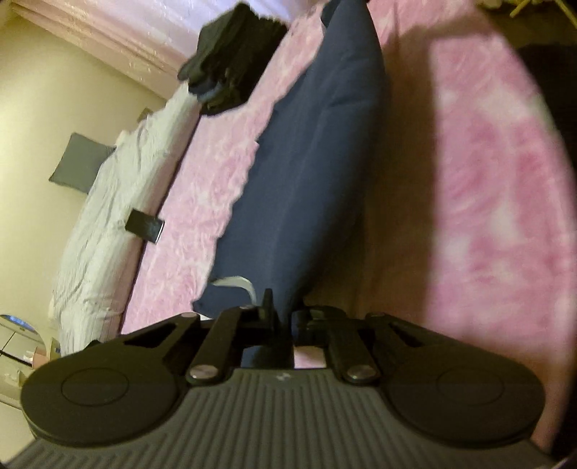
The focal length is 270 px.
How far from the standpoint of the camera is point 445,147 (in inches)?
7.91

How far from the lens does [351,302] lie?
0.692ft

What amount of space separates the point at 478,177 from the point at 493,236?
53mm

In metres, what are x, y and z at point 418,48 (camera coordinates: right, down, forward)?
(0.180, -0.238, 0.263)

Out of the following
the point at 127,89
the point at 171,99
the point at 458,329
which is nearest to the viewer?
the point at 458,329

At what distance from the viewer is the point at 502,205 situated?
0.145 meters

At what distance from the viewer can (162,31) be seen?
4.188 ft

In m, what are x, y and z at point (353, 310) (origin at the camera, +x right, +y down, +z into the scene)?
(0.058, 0.066, 0.207)

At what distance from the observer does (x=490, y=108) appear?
0.565ft

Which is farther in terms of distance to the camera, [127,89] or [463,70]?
[127,89]

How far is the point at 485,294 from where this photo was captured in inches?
5.39

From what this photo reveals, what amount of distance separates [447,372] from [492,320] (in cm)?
12.1

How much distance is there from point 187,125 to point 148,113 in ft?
4.554

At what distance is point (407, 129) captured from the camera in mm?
238

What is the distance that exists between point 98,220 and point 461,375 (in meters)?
1.488

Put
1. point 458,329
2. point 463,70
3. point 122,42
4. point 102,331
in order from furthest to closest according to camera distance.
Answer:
point 122,42, point 102,331, point 463,70, point 458,329

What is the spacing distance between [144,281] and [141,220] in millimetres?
195

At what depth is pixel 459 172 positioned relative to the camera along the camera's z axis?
0.604 ft

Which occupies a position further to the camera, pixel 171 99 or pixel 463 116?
pixel 171 99

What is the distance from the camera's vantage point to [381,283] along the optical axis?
19.9cm

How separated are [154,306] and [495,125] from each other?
66.3 centimetres

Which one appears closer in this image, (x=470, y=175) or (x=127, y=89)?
(x=470, y=175)

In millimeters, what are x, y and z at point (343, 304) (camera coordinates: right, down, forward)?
(51, 63, 216)
